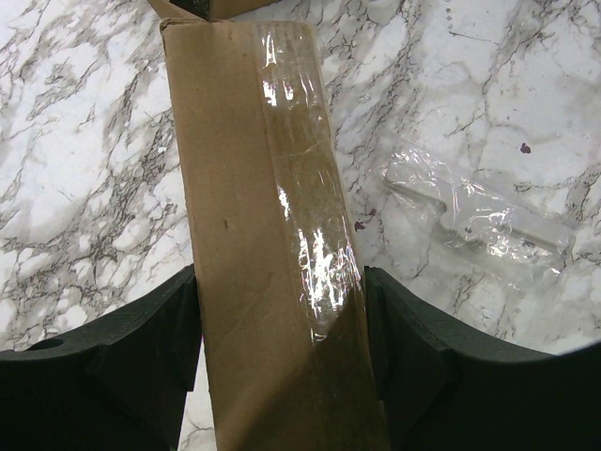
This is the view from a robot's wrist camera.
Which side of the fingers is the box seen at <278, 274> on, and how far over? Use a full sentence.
The lateral offset of the box seen at <278, 274> from the gripper fingertips is 0.1 inches left.
